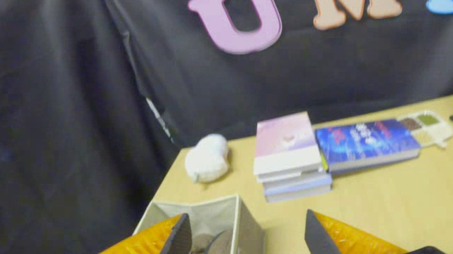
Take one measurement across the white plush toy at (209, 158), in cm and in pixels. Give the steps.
Actual size ≈ 13.4 cm
Edge pixels: (185, 158), (228, 158)
Size in the image = 228 − 185 = 43 px
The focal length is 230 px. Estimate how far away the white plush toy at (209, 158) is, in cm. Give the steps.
Depth = focal length × actual size / size in the image = 230 × 13.4 / 43 = 71.7 cm
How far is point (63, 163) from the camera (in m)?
0.517
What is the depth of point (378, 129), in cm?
60.2
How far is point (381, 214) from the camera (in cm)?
40.7
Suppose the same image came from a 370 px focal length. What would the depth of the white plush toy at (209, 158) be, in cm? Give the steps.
Depth = focal length × actual size / size in the image = 370 × 13.4 / 43 = 115.3 cm
